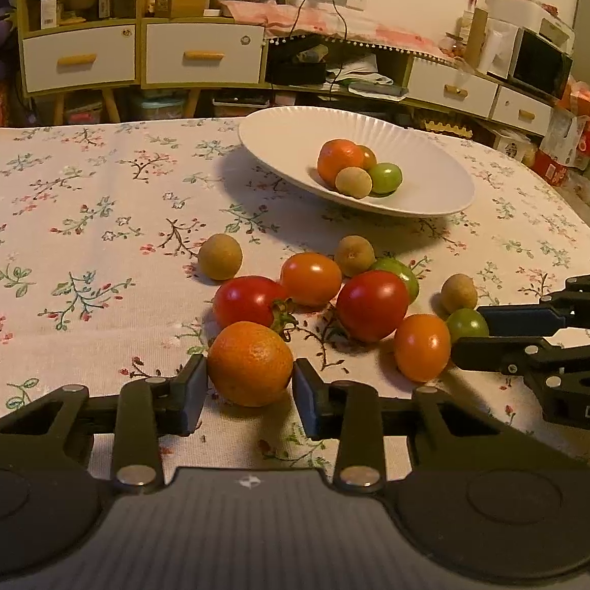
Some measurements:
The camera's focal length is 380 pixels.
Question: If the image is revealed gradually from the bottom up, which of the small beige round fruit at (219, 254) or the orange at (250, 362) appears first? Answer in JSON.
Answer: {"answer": "the orange"}

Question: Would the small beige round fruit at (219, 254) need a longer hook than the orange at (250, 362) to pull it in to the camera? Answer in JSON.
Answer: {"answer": "yes"}

